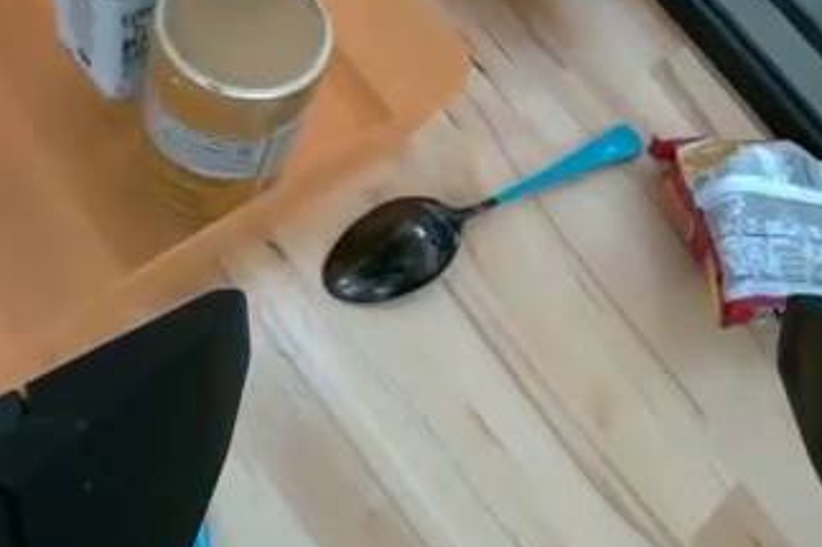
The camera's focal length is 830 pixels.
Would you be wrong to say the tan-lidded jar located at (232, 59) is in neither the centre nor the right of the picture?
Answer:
no
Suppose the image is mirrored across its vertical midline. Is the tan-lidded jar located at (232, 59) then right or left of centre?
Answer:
right
